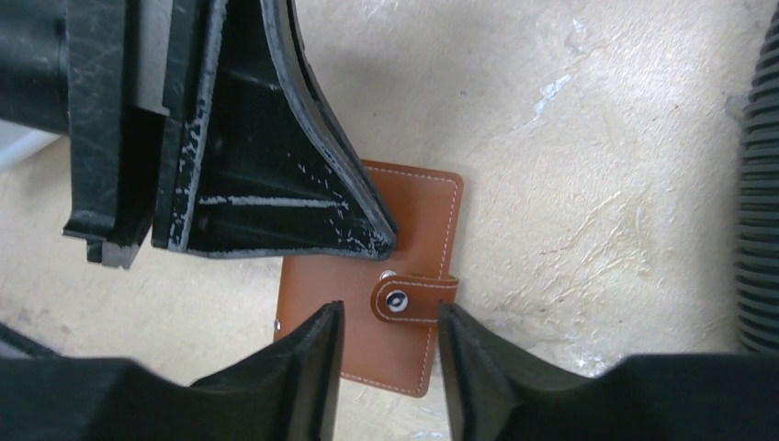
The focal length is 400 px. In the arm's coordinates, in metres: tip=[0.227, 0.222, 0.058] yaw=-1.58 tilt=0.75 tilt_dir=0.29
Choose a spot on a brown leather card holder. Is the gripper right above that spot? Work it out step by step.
Brown leather card holder: at (390, 291)
Where the gripper would land: (410, 279)
Offset right in the picture ≈ -0.008 m
Offset up in the picture ≈ -0.005 m
Picture right, in the arm's axes = (cos(yaw), sin(yaw)) = (cos(-1.58), sin(-1.58)) = (-0.009, -1.000)
Picture up, in the arm's axes = (-sin(yaw), cos(yaw)) = (1.000, -0.009)
Move = offset right × picture right + offset up × picture up = -0.008 × (-0.009, -1.000) + (-0.005) × (1.000, -0.009) = (-0.005, 0.008) m
Target = tip + move = (0.227, 0.222) + (-0.005, 0.008) = (0.222, 0.230) m
Length of the move = √((-0.005)² + 0.008²) = 0.009 m
Lined up (within 0.02 m)? 0.009 < 0.02, so yes
